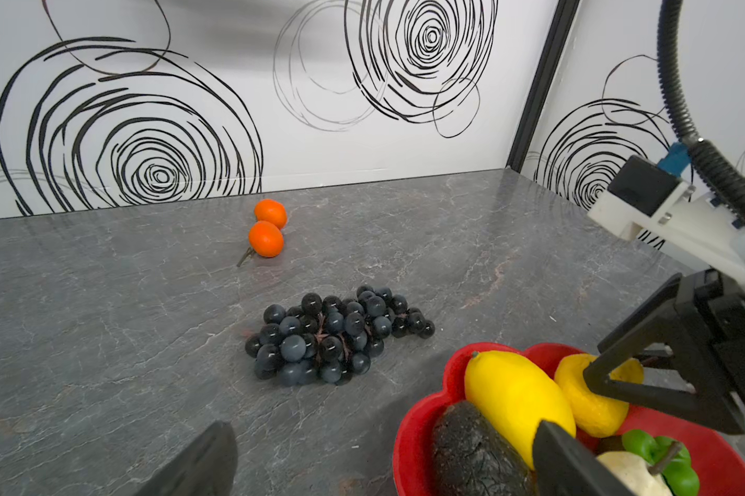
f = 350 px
Trimming the image from the bottom edge upward, which of the avocado @ (484, 488) or the lemon @ (512, 391) stays visible longer?
the lemon
If you stood in front of the camera facing into its lens, which hand would be on the side of the lemon @ (512, 391): left or right?
left
